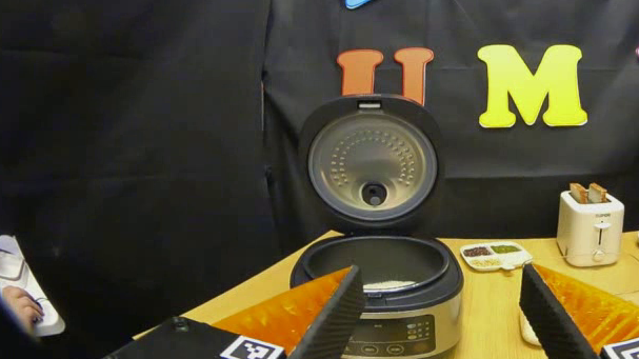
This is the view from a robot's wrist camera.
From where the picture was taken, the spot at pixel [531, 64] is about 0.779 m away.
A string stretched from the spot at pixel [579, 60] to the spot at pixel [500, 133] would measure 0.365 m.
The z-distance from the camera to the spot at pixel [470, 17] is 0.836 m.
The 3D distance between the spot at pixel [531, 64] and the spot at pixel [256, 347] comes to 1.027 m.
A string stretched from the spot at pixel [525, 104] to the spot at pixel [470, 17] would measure 0.361 m.
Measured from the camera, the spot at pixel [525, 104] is 0.808 m away.
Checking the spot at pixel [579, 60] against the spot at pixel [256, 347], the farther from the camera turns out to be the spot at pixel [579, 60].
